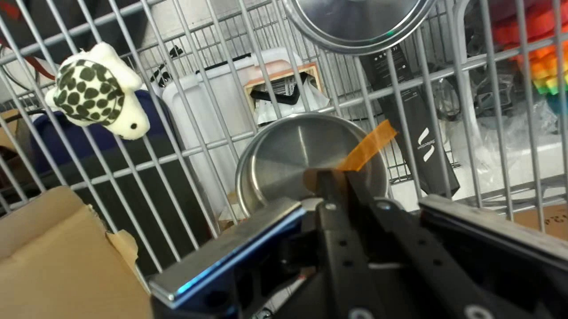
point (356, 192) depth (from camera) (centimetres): 14
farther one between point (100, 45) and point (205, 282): point (100, 45)
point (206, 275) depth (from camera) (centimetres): 9
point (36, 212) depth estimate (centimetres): 23
